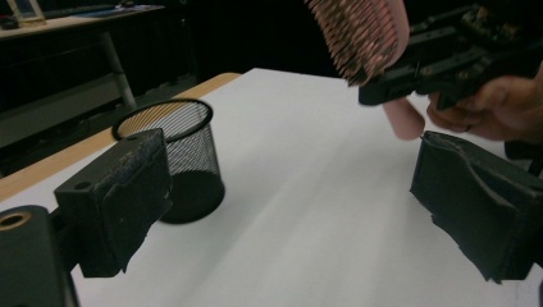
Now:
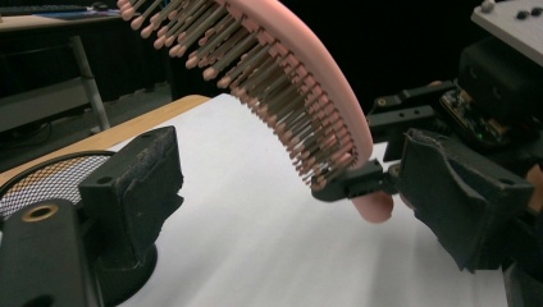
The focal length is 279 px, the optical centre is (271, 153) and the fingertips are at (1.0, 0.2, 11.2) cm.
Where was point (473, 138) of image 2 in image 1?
[489, 41]
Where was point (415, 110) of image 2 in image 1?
[439, 31]
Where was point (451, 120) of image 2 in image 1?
[470, 33]
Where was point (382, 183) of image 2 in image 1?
[416, 84]
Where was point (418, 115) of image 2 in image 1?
[442, 34]
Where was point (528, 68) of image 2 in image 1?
out of view
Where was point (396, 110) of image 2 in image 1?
[423, 33]
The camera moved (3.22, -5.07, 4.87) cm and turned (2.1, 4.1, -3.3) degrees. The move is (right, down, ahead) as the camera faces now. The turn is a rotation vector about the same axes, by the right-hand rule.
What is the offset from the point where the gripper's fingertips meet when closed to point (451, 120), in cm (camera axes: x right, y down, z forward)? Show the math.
Match in image 1: (470, 33)
Lens distortion: small
Corrected for the turn = (470, 33) rotated by (-2.1, -4.1, 3.3) degrees = (445, 61)
Disparity in y = 61 - 120 = -59 px
Pixels from centre = 61 - 153 = -92 px
Depth = (focal length * move down - pixels from centre * move ahead) / disparity = (279 * (-5.07) - (-92) * 4.87) / (-59) = (-1414.53 - (-448.04)) / (-59) = -966.49 / (-59) = 16.4 cm
Right of the camera = (x - centre x) * depth / focal length = (451 - 271) * 16.4 / 279 = 10.6 cm
Down from the camera = (y - centre y) * depth / focal length = (120 - 153) * 16.4 / 279 = -1.9 cm
Offset = (right, down, depth) - fingertips = (10.6, -1.9, 16.4) - (1.0, 0.2, 11.2) = (9.6, -2.1, 5.2) cm
Between the fingers? no
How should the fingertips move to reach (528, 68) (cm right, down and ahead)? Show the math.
Match in image 1: out of view, so can't triangulate
Depth by eye ~ 13.4 cm
Right of the camera ~ 12.5 cm
Down from the camera ~ -4.1 cm
Offset = (right, down, depth) - fingertips = (12.5, -4.1, 13.4) - (1.0, 0.2, 11.2) = (11.5, -4.3, 2.2) cm
Between the fingers? no
